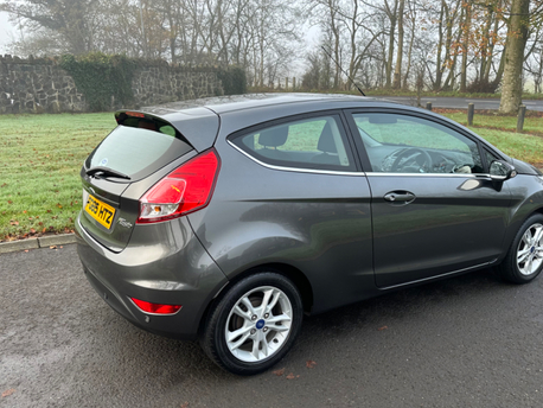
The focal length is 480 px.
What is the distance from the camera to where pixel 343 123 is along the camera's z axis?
329 centimetres

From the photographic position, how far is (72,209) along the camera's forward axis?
21.3ft

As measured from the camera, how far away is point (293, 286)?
2.98 meters

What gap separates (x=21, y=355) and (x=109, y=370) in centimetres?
67

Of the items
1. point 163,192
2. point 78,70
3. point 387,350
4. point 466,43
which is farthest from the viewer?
point 78,70

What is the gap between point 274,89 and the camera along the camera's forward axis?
40.3 metres

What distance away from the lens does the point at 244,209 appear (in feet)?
8.99

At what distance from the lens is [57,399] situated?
273 centimetres

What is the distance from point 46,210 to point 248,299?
4515 mm

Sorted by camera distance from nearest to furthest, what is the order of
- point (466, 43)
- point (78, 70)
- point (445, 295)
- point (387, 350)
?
point (387, 350) < point (445, 295) < point (466, 43) < point (78, 70)

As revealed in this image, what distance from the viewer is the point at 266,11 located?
39.6 m

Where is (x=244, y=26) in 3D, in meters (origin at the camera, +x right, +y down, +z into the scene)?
(-2.13, -14.31, 40.00)

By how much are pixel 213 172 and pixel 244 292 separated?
713mm

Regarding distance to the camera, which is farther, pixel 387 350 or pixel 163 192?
pixel 387 350

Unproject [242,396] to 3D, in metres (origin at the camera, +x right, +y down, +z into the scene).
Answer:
(-0.17, 1.11, 2.74)

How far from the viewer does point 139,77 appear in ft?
85.7

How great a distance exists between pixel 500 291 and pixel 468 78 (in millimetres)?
37110

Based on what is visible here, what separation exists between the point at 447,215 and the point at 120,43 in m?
40.3

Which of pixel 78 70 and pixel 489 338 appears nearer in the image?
pixel 489 338

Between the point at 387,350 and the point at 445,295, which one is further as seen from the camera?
the point at 445,295

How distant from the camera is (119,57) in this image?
24674mm

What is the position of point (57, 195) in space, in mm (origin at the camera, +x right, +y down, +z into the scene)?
(-3112, -123, 7139)

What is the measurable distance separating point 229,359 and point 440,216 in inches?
72.7
